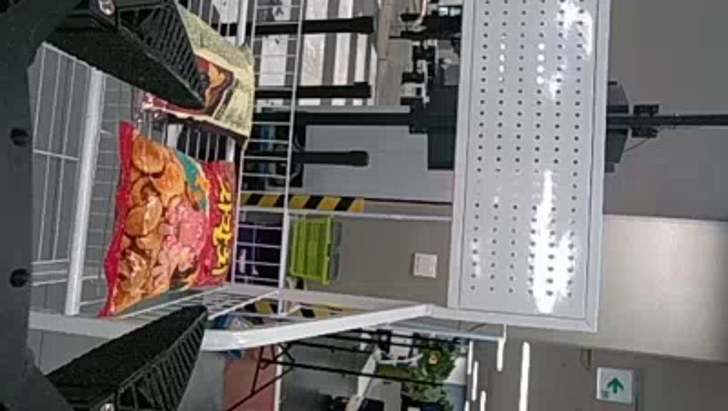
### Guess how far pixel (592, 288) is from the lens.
51.4 centimetres

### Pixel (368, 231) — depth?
227.6 centimetres

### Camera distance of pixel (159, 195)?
38.4 centimetres

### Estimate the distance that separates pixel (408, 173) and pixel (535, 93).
172.0 centimetres

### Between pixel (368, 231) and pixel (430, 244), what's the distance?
35.9 centimetres

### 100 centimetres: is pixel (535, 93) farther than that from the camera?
no

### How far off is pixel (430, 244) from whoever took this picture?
217.5 centimetres

